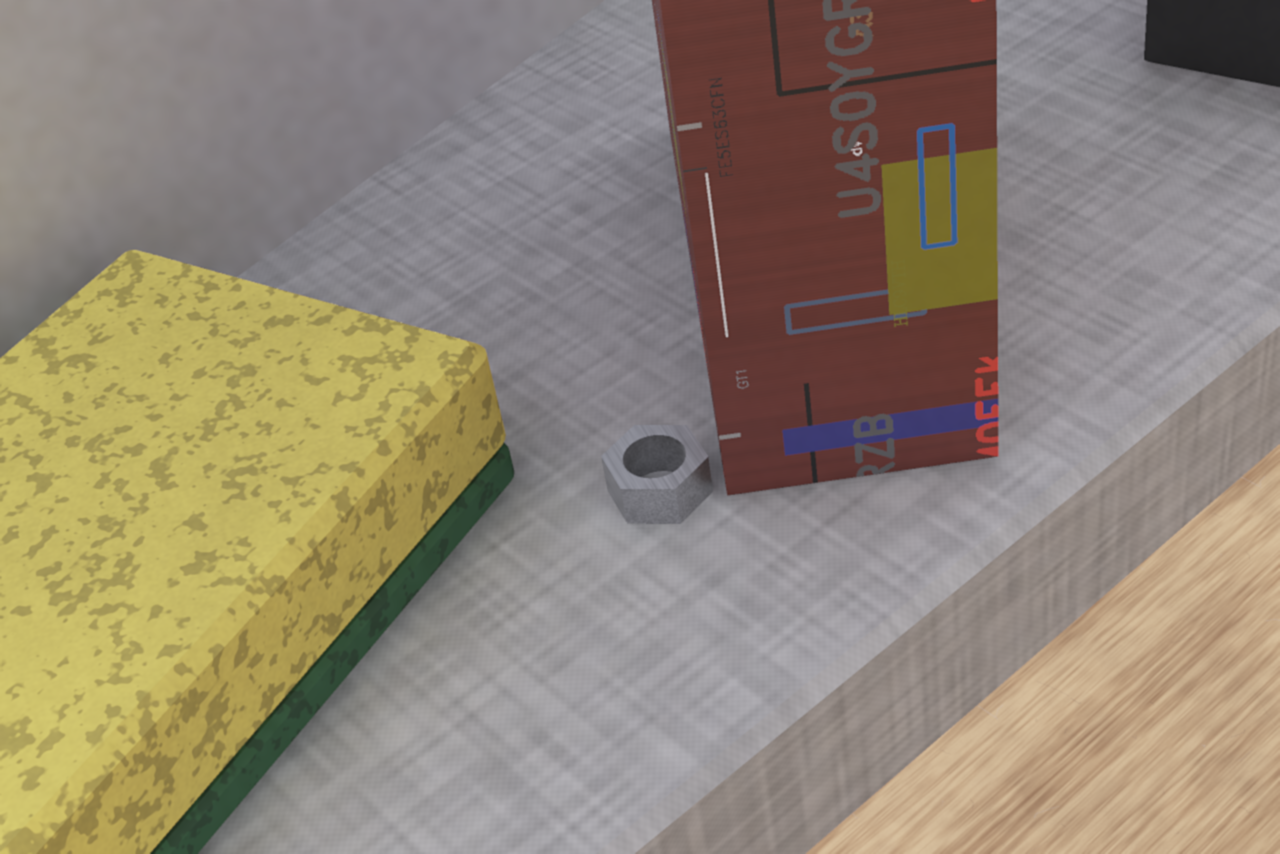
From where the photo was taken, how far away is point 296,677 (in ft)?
0.751

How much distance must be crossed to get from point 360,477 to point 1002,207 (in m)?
0.120

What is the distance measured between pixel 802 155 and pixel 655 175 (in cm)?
9.9

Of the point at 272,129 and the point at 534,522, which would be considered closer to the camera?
the point at 534,522

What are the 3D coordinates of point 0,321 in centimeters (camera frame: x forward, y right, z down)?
(27.5, -9.4, -1.5)

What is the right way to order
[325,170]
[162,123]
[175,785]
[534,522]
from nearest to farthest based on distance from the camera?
[175,785] < [534,522] < [162,123] < [325,170]

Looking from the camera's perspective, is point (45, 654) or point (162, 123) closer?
point (45, 654)

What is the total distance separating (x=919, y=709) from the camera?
0.813 ft

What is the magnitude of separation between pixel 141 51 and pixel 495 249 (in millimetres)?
64

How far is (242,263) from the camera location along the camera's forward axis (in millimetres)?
310

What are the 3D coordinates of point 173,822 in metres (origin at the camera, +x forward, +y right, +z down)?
(0.215, -0.054, 0.045)

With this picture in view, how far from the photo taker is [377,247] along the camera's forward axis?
0.312 metres

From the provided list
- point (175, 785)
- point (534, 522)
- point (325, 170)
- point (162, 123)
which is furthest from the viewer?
point (325, 170)

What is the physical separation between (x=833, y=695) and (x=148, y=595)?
83 mm

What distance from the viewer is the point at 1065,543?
25.5 cm

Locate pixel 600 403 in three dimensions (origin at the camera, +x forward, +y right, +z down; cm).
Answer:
(27.4, -0.6, -0.3)

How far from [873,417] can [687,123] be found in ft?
0.173

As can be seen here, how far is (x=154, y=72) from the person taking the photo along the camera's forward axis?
0.283 meters

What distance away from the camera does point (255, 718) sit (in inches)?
8.80

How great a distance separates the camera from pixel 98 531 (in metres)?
0.230

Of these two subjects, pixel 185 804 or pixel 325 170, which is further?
pixel 325 170

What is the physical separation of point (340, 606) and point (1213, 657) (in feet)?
4.072

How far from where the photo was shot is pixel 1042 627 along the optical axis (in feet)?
0.859
